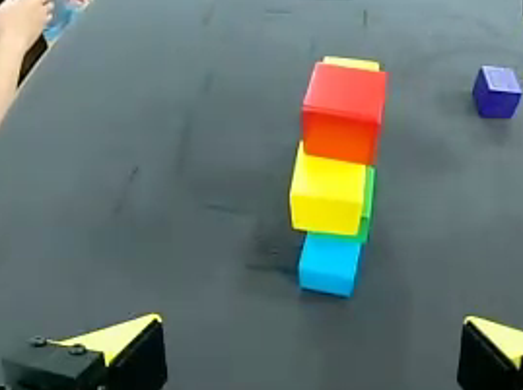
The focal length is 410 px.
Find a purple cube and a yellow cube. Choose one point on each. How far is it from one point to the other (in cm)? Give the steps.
Purple cube: pixel (496, 88), depth ≈ 29.0 cm
Yellow cube: pixel (327, 189), depth ≈ 17.0 cm
Offset across the image ≈ 15.5 cm
Depth offset = 29.0 − 17.0 = 12.0 cm
Straight-line distance = √(offset across the image² + depth offset²) = √(15.5² + 12.0²) = 19.6 cm
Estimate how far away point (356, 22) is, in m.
0.388
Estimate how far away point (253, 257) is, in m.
0.247
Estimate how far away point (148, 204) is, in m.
0.269
